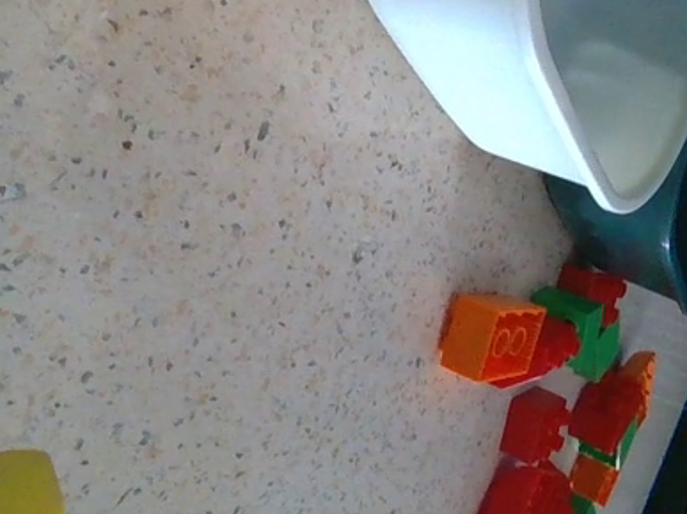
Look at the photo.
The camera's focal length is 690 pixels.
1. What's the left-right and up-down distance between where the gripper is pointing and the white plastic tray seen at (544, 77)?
right: 4.0 cm, up: 3.2 cm
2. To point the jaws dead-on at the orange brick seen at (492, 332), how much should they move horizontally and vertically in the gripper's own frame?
right: 4.8 cm, down: 8.9 cm
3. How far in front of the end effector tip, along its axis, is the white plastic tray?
approx. 9.7 cm
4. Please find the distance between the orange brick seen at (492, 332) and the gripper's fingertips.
approx. 19.2 cm
